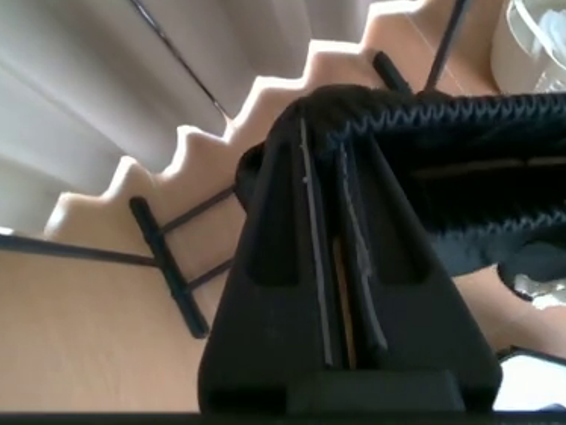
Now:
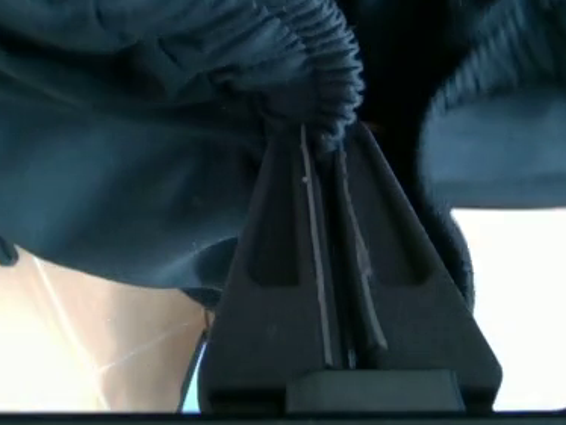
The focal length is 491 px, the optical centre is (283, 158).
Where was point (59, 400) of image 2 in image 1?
out of view
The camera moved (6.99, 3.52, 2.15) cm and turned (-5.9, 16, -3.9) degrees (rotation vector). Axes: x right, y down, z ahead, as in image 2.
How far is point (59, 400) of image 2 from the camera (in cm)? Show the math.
Same point in image 1: out of view, so can't triangulate
Estimated depth ~ 106.4 cm
